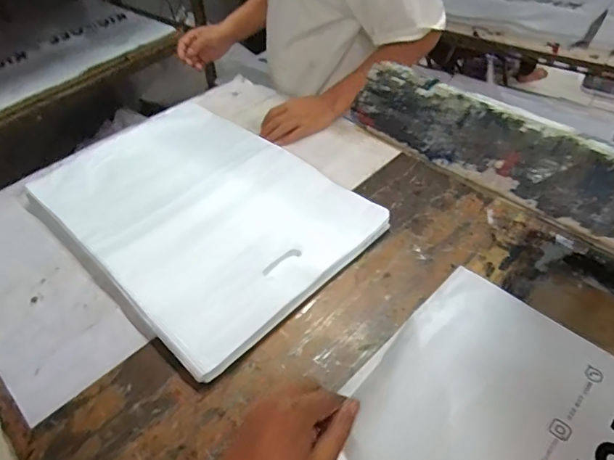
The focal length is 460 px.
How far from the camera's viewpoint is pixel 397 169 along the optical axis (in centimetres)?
82.9

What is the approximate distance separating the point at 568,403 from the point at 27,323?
26.72 inches

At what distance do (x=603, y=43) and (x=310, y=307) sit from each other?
966mm

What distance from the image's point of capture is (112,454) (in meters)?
0.508

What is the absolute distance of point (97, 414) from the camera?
1.767 feet

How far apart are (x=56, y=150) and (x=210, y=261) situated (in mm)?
975

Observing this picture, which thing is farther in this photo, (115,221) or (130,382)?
(115,221)

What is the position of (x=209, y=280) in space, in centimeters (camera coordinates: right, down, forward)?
(-13.5, 7.0, 64.2)

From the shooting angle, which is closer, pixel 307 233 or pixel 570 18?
pixel 307 233

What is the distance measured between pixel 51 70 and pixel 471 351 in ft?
5.640

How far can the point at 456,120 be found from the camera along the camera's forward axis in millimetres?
205

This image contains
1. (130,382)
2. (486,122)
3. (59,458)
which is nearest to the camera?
(486,122)

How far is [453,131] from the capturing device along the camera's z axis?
20.5 cm

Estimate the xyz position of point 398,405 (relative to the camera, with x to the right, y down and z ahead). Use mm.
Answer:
(103, 198, 519)

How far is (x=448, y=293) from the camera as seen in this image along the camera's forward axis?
0.630 metres

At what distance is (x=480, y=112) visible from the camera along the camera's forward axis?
20.0 centimetres

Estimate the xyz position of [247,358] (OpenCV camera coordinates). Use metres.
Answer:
(-0.074, 0.160, 0.579)

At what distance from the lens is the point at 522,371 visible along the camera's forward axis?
1.811 ft

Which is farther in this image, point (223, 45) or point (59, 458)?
point (223, 45)

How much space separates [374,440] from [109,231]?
485 mm

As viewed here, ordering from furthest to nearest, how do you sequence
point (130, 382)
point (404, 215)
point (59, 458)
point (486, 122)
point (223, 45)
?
1. point (223, 45)
2. point (404, 215)
3. point (130, 382)
4. point (59, 458)
5. point (486, 122)

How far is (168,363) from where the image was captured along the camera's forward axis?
579 millimetres

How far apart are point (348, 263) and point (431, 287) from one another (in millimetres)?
122
